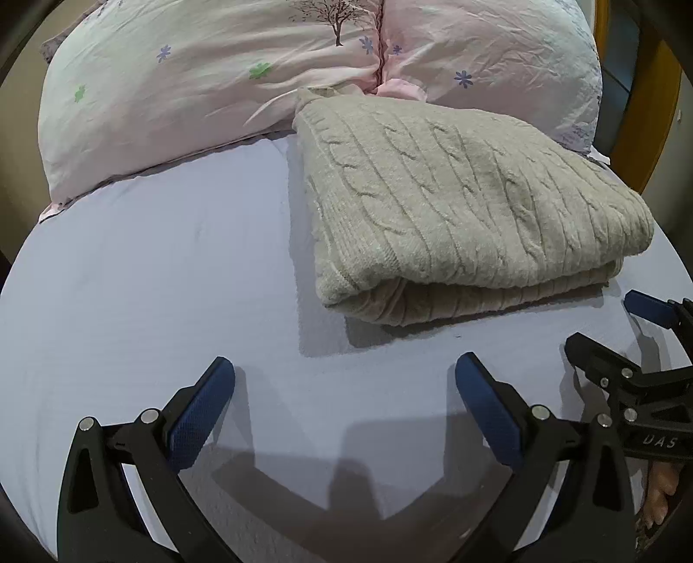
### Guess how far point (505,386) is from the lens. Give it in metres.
0.08 metres

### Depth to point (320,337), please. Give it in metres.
0.13 metres

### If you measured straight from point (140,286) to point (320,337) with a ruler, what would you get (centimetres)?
13 centimetres

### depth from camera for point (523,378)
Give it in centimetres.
11 centimetres

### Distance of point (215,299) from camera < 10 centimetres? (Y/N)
N

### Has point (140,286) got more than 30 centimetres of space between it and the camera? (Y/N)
N

